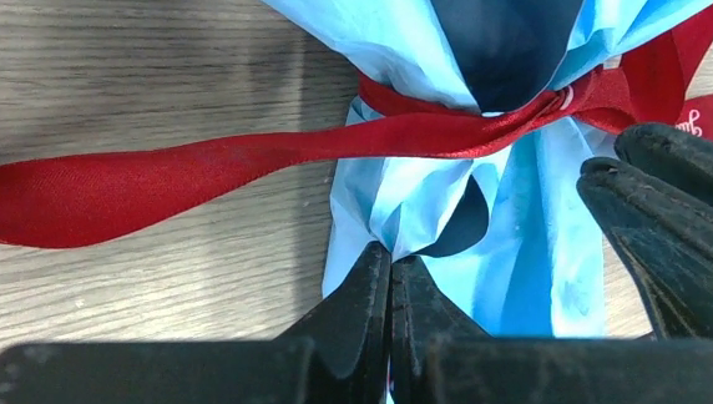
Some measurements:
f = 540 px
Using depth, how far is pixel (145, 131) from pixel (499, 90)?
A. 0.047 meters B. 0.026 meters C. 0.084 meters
C
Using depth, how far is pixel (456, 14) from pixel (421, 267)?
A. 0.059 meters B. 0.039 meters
A
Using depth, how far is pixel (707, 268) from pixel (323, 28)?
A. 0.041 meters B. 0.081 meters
B
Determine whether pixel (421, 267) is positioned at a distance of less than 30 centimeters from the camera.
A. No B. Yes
B
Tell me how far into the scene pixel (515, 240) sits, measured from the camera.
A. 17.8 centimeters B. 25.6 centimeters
A
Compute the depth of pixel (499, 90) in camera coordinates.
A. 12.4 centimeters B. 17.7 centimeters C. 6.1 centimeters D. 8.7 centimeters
A
